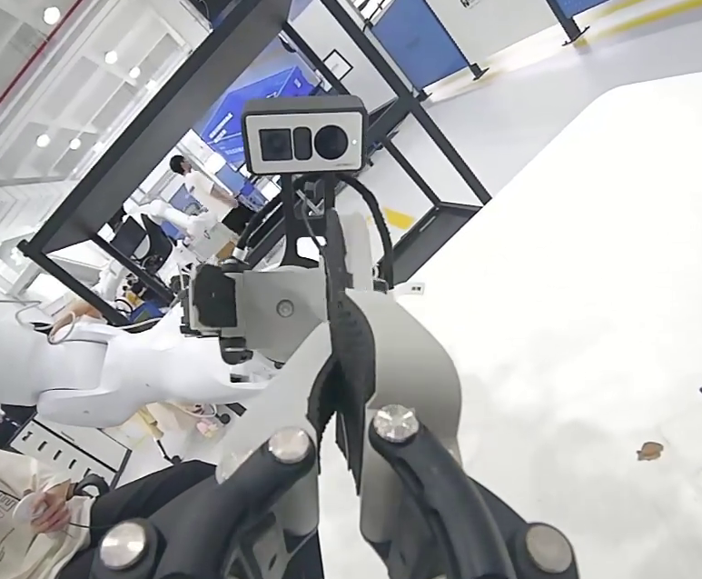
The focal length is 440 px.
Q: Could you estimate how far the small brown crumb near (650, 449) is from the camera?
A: about 9.2 in
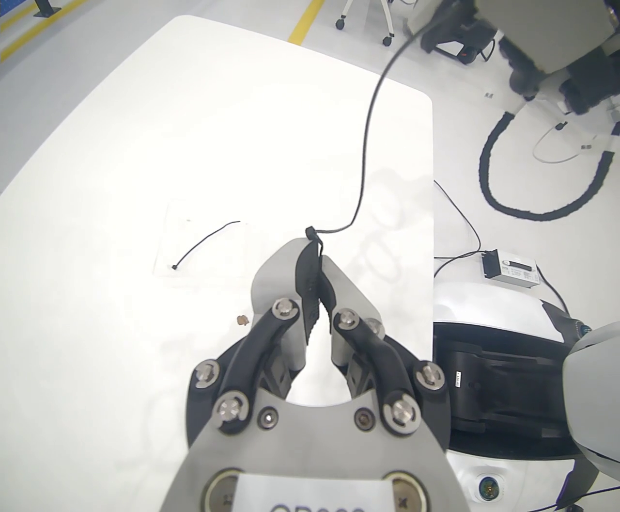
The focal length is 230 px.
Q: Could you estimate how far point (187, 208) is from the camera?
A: about 11.8 in
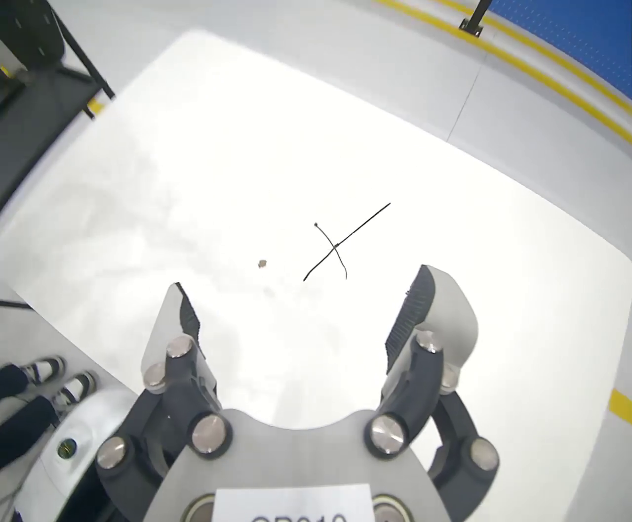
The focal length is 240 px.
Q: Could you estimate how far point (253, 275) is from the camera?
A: about 14.0 in
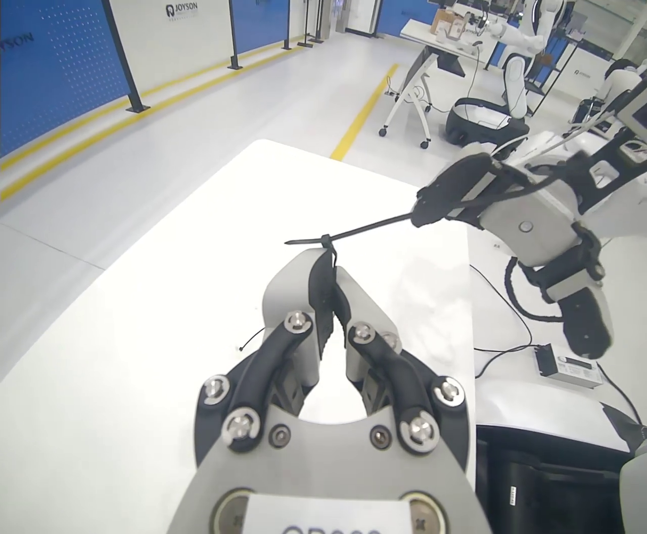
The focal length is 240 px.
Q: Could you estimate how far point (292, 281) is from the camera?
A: about 4.2 in
